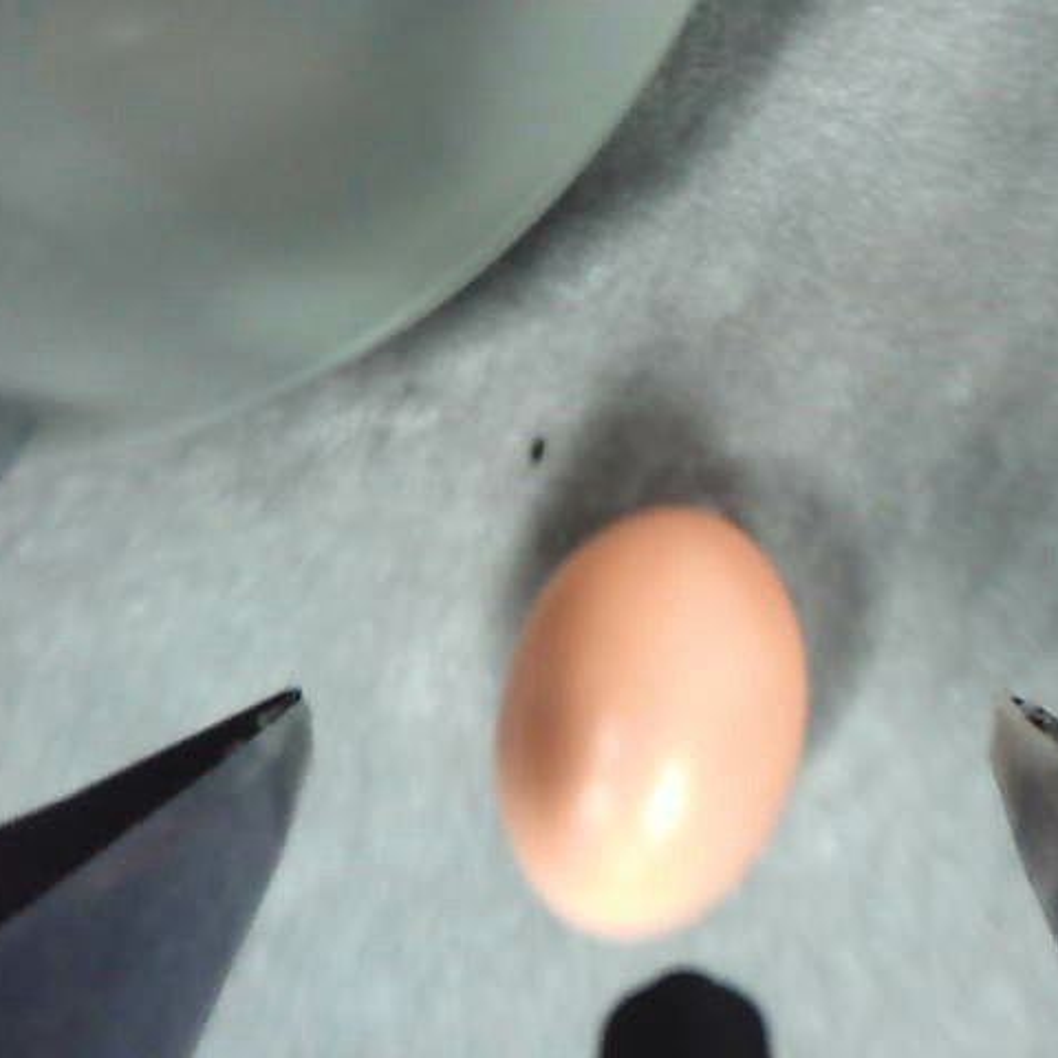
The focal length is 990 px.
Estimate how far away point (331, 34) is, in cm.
9.4
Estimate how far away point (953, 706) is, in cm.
15.7
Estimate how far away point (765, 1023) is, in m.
0.16
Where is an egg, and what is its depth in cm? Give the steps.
Location: (649, 719)
Edge pixels: (599, 935), (705, 509)
Apparent size = √((705 − 599)² + (935 − 509)²) = 439 px
True size ≈ 6.0 cm
Depth = focal length × true size / apparent size = 990 × 6.0 / 439 = 13.5 cm
